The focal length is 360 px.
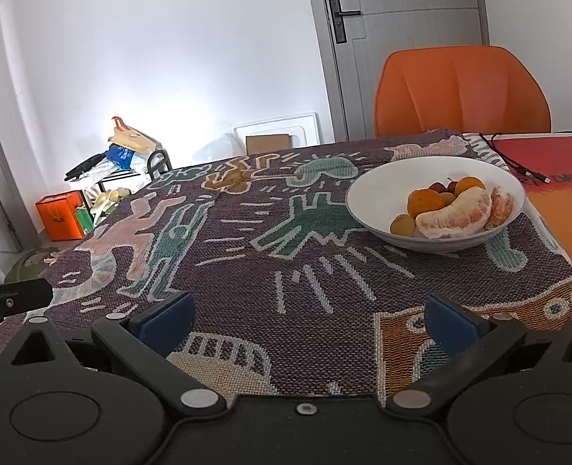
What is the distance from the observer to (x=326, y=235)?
1.337 feet

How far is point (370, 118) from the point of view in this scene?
1.767 meters

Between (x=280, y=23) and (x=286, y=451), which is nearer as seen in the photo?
(x=286, y=451)

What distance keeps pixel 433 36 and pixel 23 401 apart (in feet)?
6.269

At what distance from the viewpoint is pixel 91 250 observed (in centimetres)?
49.6

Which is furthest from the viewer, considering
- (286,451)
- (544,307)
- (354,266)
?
(354,266)

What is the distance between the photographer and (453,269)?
1.023 ft

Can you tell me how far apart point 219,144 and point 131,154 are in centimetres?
53.2

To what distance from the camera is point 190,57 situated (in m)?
1.757

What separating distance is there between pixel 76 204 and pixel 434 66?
92.60 inches

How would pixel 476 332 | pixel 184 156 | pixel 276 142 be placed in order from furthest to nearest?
pixel 184 156 > pixel 276 142 > pixel 476 332

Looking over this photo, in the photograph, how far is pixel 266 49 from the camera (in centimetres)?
167.6

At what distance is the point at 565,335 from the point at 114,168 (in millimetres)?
2232

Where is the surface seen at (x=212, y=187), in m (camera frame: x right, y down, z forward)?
(-0.127, -0.076, 0.611)

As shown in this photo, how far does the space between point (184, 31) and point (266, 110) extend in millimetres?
644

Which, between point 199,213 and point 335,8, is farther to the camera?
point 335,8

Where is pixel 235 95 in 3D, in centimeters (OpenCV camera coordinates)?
(-27.7, -72.6, 182.9)

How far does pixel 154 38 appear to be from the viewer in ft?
5.650

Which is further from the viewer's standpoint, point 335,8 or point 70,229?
point 70,229

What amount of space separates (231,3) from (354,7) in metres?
0.624

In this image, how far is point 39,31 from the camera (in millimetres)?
1742

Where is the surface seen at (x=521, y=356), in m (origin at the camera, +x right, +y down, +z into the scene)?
(0.057, 0.032, 0.072)

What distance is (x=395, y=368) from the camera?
237 mm
